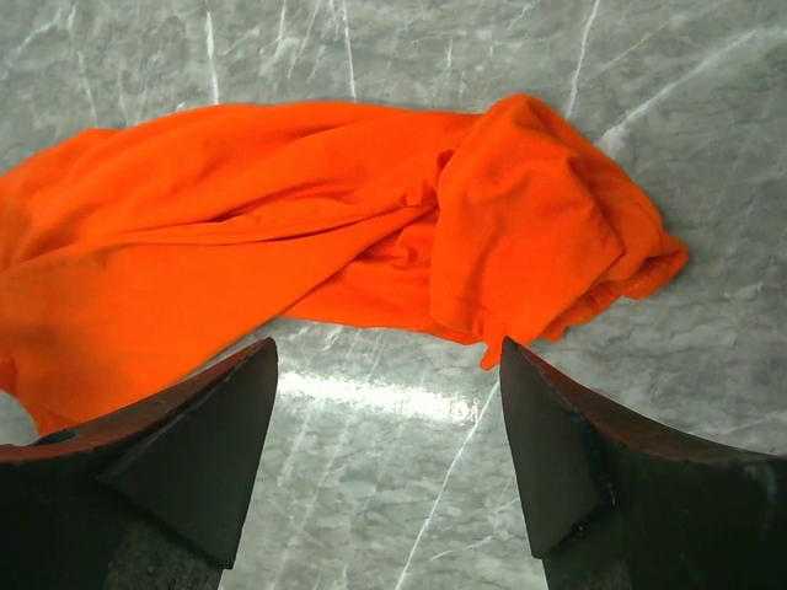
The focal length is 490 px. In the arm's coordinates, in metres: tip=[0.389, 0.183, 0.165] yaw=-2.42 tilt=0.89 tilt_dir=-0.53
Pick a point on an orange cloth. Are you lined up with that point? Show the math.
Orange cloth: at (156, 239)
Where the gripper would land, going straight down: (480, 316)
Error right in the picture ≈ -0.219 m
Error up in the picture ≈ 0.048 m
Picture right, in the arm's axes = (cos(yaw), sin(yaw)) = (cos(-2.42), sin(-2.42)) = (-0.751, -0.661)
Picture up, in the arm's axes = (-sin(yaw), cos(yaw)) = (0.661, -0.751)
Move = error right × picture right + error up × picture up = -0.219 × (-0.751, -0.661) + 0.048 × (0.661, -0.751) = (0.196, 0.109) m
Goal = tip + move = (0.389, 0.183) + (0.196, 0.109) = (0.585, 0.292) m
Length of the move = √(0.196² + 0.109²) = 0.224 m
Lined up (within 0.02 m)? 0.224 ≥ 0.02, so no
